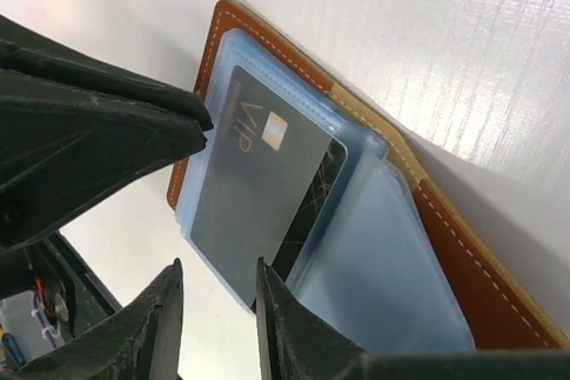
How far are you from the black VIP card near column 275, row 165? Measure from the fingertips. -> 41 millimeters
